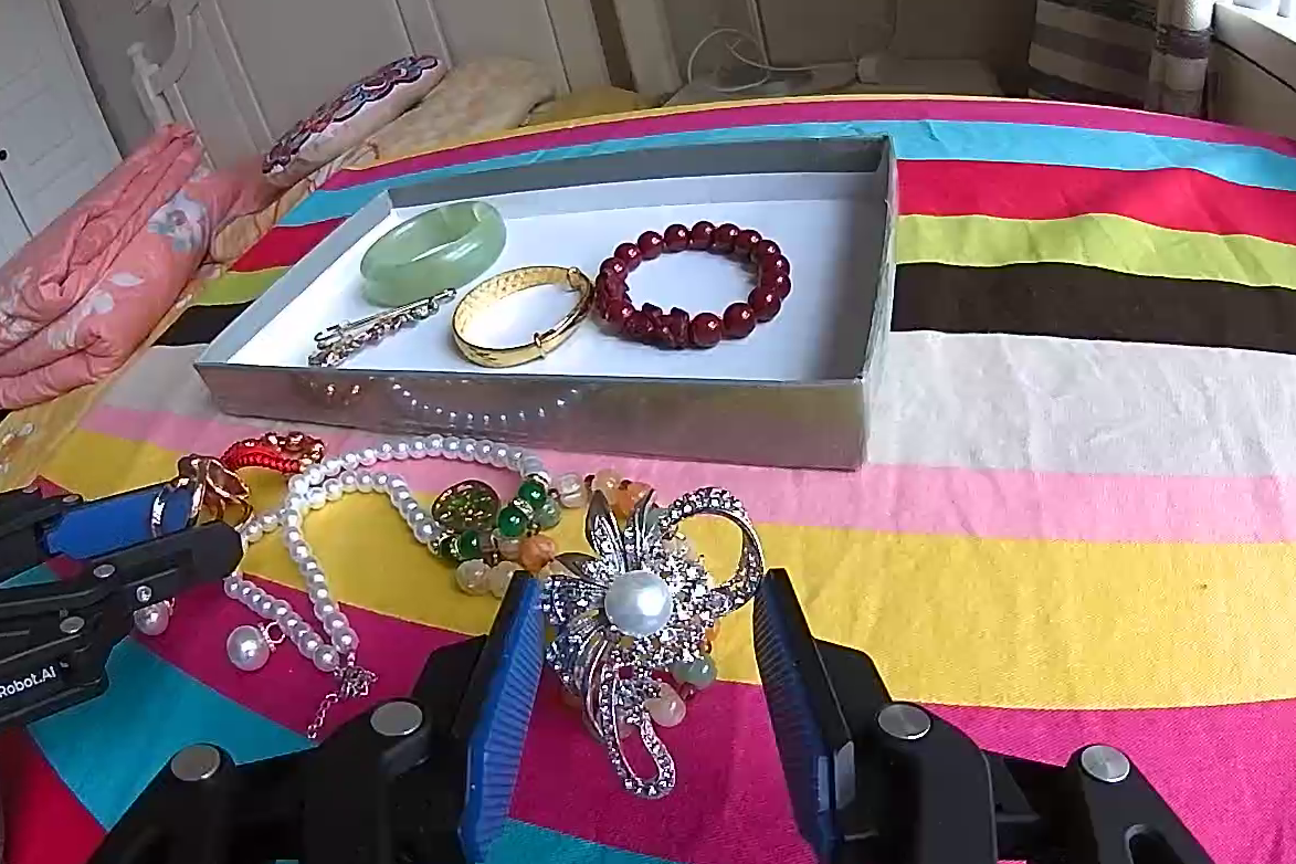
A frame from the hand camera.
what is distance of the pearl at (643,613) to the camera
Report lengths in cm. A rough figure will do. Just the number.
12

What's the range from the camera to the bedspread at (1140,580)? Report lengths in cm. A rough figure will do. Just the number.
13

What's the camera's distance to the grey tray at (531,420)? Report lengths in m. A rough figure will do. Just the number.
0.20

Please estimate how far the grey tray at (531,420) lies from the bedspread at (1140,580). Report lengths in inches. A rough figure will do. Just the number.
7

